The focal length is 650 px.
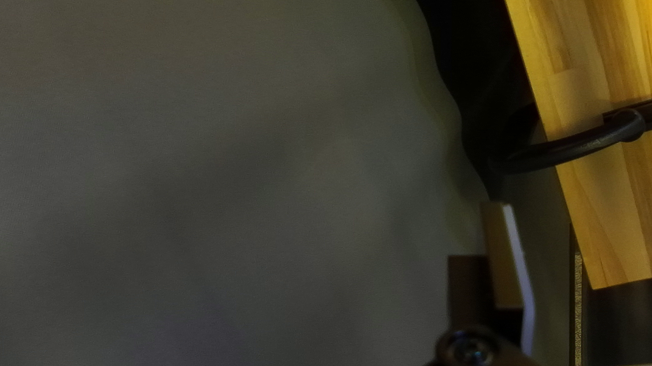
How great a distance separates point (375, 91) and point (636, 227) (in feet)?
0.789

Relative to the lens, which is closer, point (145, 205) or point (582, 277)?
point (145, 205)

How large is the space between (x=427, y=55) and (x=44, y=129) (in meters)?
0.305

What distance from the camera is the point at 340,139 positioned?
1.286 feet

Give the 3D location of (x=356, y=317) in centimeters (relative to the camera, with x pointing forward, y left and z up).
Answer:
(36.4, -1.7, -7.6)

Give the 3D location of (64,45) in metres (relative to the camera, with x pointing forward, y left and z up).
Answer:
(0.275, 0.099, 0.053)

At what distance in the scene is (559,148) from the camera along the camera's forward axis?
0.452m

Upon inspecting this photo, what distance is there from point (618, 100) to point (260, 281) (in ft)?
0.985

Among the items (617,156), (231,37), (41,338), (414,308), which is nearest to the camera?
(41,338)

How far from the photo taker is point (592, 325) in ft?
1.638

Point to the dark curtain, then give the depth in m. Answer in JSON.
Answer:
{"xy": [147, 132], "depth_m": 0.292}

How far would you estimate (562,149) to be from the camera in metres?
0.451

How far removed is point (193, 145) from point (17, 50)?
0.255ft

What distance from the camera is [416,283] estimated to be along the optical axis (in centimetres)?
41.7

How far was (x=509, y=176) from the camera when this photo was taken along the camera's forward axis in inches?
19.56

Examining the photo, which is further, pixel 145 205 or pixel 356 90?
pixel 356 90

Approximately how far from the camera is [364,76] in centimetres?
42.7

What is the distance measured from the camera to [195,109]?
316 millimetres
